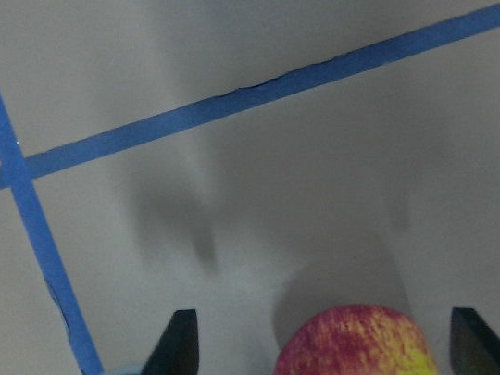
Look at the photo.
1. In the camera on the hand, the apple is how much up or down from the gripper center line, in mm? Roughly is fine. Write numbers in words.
Four millimetres down.
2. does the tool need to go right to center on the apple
Yep.
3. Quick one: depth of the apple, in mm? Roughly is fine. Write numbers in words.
One hundred forty-eight millimetres.
